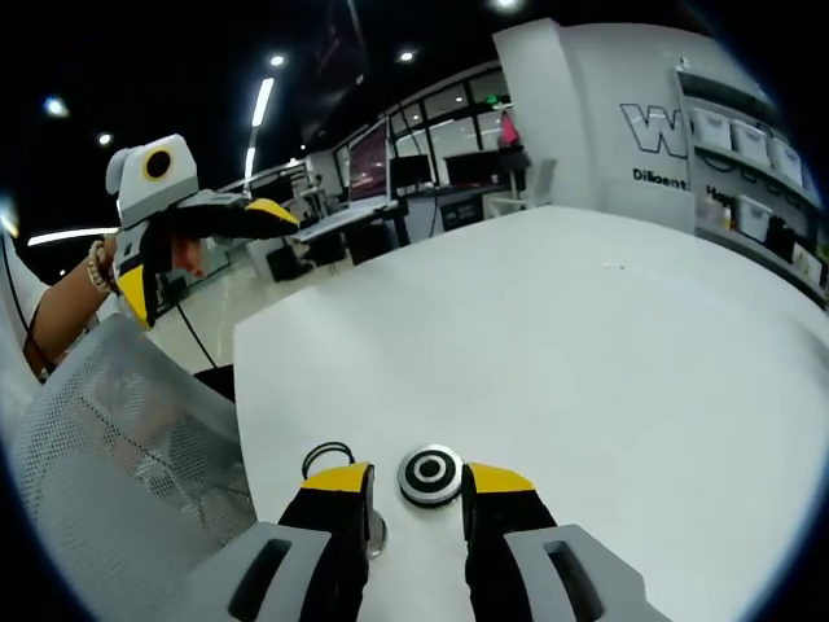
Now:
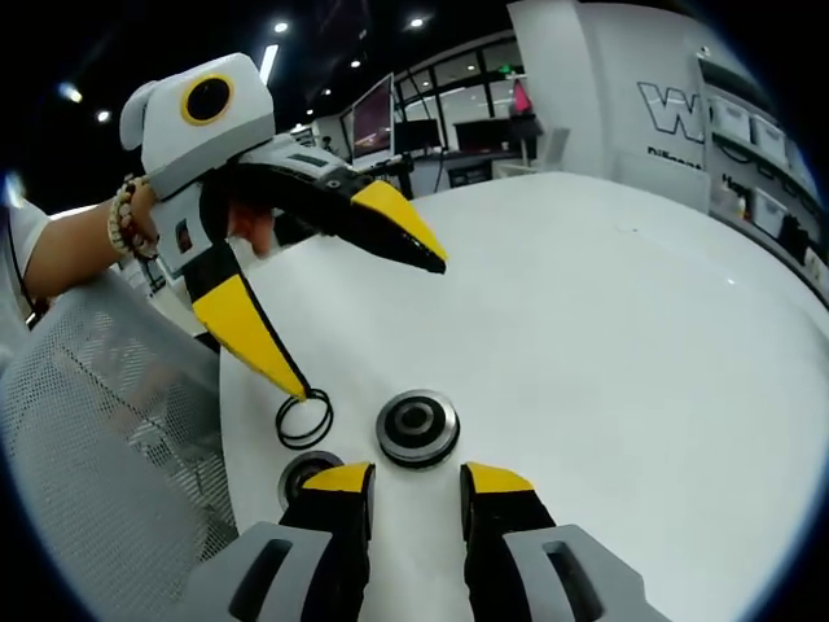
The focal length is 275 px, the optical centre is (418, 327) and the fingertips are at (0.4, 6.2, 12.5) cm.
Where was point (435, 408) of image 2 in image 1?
[447, 460]
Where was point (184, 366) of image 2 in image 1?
[189, 405]
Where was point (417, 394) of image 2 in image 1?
[431, 448]
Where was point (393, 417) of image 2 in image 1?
[412, 467]
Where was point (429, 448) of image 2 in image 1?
[442, 492]
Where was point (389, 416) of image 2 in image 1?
[408, 466]
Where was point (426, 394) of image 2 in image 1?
[439, 448]
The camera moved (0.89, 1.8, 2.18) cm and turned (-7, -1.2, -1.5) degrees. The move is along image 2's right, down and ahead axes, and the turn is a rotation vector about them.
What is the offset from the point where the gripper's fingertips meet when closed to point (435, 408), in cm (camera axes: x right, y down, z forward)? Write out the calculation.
In image 1: (447, 460)
Lens distortion: too large to triangulate
Depth by eye ≈ 13.2 cm
Right of the camera = (x - centre x) * depth / focal length = (435 - 418) * 13.2 / 275 = 0.8 cm
Down from the camera = (y - centre y) * depth / focal length = (408 - 327) * 13.2 / 275 = 3.9 cm
From the fingertips = (right, down, depth) - fingertips = (0.8, 3.9, 13.2) - (0.4, 6.2, 12.5) = (0.4, -2.3, 0.7) cm
Between the fingers? no
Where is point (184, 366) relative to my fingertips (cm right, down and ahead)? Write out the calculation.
In image 1: (189, 405)
Lens distortion: too large to triangulate
Depth by eye ≈ 19.9 cm
Right of the camera ≈ -23.4 cm
Down from the camera ≈ 3.9 cm
From the fingertips = (right, down, depth) - fingertips = (-23.4, 3.9, 19.9) - (0.4, 6.2, 12.5) = (-23.8, -2.3, 7.4) cm
Between the fingers? no
